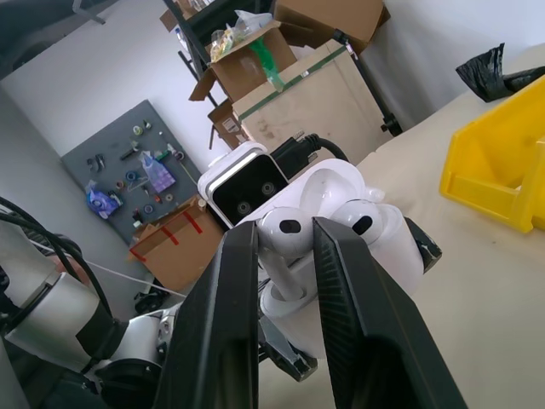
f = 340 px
In this image, which is closer: the point at (249,167) or the point at (342,269)?
=> point at (342,269)
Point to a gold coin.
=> Not visible
Compare the earbud at (285,231) with the point at (496,88): which one is closer to the camera?
=> earbud at (285,231)
Distance from the point at (202,283) to the point at (450,214)? (Unit: centimeters) Leave out the unit.
=> 35.6
